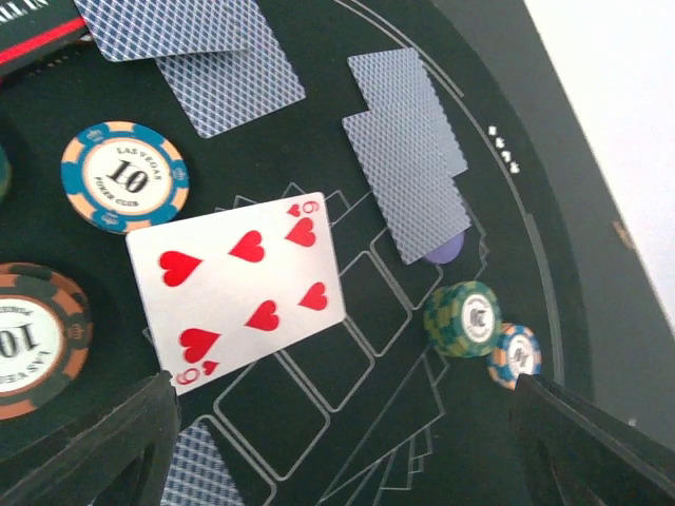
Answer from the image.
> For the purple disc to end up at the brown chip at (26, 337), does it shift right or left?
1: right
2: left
2: left
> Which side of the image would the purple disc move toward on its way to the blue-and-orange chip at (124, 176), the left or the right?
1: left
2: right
1: left
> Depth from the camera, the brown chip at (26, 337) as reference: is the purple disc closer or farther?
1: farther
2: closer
1: farther
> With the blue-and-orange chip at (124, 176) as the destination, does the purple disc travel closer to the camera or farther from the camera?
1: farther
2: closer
2: closer
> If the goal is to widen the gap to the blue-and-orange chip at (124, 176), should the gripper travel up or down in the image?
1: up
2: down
2: down
